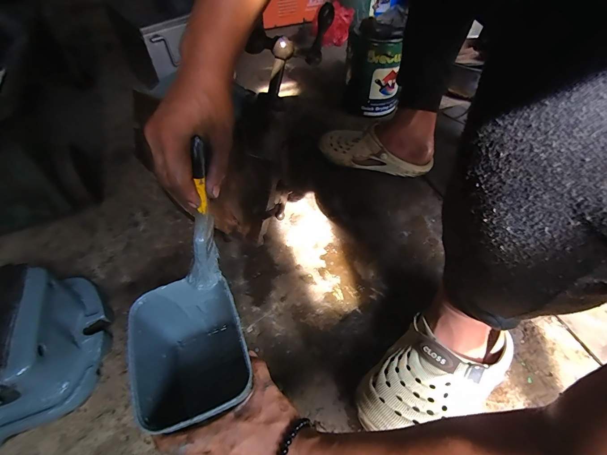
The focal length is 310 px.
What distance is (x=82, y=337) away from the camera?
48.3cm

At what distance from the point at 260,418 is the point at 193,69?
0.341 meters

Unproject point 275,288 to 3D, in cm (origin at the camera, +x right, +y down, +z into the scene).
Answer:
(-5.0, 11.0, 56.2)

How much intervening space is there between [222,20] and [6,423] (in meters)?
0.564

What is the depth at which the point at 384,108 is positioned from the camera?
35.40 inches

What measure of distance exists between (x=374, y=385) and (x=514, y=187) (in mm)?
358

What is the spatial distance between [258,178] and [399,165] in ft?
1.223

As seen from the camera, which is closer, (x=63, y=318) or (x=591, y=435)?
(x=591, y=435)

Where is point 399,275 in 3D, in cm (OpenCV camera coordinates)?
(17.7, 8.9, 57.6)

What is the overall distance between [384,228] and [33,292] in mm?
594

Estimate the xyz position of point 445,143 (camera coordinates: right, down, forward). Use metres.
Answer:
(0.385, -0.229, 0.844)

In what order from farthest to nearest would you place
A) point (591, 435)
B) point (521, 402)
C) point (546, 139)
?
point (521, 402) → point (591, 435) → point (546, 139)

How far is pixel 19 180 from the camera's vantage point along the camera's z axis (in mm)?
571

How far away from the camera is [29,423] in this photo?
1.365ft

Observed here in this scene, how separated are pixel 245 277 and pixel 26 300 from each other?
1.030 ft

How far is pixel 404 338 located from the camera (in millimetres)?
453

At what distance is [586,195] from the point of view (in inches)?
4.37

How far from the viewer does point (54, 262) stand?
2.057 feet

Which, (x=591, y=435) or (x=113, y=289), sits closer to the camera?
(x=591, y=435)

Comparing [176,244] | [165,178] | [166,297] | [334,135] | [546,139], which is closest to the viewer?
[546,139]

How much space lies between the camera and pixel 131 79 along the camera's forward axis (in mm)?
1229

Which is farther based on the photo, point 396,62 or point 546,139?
point 396,62

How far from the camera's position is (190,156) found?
281 millimetres
